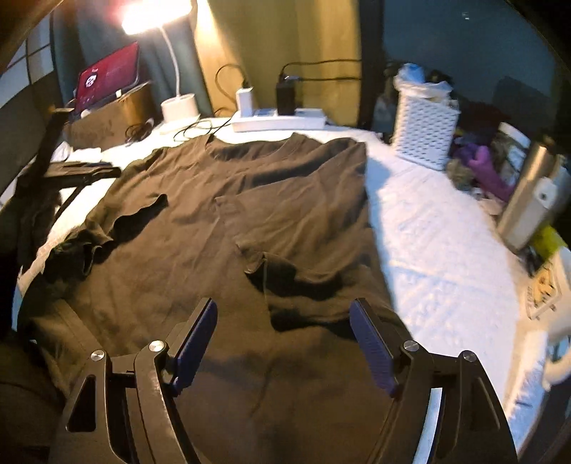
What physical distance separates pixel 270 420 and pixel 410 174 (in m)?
0.344

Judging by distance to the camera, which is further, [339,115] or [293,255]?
[339,115]

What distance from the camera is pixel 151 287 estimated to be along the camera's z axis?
180 millimetres

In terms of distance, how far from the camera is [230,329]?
0.507 ft

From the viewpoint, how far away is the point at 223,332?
6.03 inches

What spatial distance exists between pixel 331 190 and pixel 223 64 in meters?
0.373

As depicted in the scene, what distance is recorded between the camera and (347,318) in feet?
0.498

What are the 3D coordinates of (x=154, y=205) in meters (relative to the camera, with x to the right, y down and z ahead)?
(-0.166, -0.050, 0.246)

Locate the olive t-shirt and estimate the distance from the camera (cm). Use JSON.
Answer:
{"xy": [221, 228], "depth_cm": 22.2}

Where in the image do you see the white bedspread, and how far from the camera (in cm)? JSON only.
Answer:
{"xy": [439, 250], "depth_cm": 19.1}

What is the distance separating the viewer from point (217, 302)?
0.170 m

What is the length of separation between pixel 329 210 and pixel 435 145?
0.234 metres

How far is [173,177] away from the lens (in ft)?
0.956

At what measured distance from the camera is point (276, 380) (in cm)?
12.9

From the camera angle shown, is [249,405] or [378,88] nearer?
[249,405]

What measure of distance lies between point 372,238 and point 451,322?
110mm

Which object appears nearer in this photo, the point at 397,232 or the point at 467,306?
the point at 467,306

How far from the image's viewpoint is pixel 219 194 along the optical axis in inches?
9.94

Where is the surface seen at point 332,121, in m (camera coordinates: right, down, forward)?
(0.102, -0.255, 0.399)
